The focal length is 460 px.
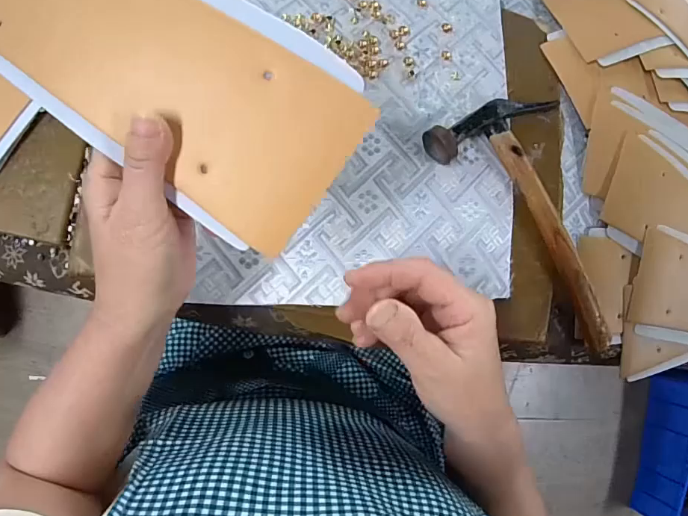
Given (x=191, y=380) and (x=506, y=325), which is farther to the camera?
(x=191, y=380)

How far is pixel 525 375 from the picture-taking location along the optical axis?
3.879 ft

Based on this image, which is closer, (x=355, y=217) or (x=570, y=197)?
(x=355, y=217)

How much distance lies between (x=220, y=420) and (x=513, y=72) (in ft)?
1.285

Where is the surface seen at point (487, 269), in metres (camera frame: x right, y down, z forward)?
(0.119, 0.010, 0.367)

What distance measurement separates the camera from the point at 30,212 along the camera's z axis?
1.039ft

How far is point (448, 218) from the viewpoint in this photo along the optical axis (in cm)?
36.4

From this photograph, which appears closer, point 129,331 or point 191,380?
point 129,331

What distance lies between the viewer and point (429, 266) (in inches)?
10.55

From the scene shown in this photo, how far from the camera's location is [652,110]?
0.388m

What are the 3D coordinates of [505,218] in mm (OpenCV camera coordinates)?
(138, -32, 372)

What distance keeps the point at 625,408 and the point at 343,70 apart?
1.513 metres

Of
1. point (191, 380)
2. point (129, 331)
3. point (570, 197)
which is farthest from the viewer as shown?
point (191, 380)

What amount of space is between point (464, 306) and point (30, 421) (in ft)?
0.983

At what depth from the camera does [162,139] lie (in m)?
0.206

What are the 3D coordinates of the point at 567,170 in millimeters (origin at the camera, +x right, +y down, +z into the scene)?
(220, -82, 402)

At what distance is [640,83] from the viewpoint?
15.35 inches

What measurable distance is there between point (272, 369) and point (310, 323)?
0.526 ft

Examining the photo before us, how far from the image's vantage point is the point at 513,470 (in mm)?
292

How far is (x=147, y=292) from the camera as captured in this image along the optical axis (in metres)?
0.228

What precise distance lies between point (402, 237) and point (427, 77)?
0.468ft

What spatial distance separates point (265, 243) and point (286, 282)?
0.351 feet

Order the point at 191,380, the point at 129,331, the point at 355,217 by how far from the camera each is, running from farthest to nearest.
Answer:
the point at 191,380 > the point at 355,217 > the point at 129,331
